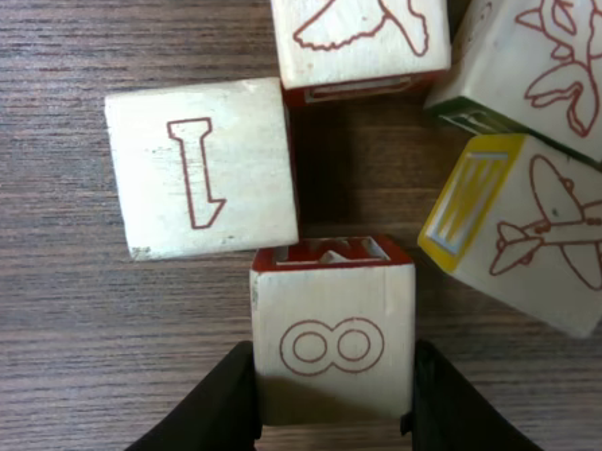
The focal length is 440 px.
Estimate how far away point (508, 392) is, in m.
0.117
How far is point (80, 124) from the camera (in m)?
0.102
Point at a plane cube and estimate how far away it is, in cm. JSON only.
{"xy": [544, 241], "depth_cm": 8.0}
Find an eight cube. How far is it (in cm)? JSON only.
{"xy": [334, 350], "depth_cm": 8.0}
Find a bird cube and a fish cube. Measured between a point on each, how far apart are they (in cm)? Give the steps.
Bird cube: pixel (357, 23), depth ≈ 7.3 cm
Fish cube: pixel (566, 54), depth ≈ 7.5 cm
Offset in the image plane ≈ 3.7 cm
Depth offset = 7.5 - 7.3 = 0.2 cm
Distance = √(offset in the image plane² + depth offset²) = √(3.7² + 0.2²) = 3.7 cm
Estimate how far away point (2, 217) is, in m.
0.104
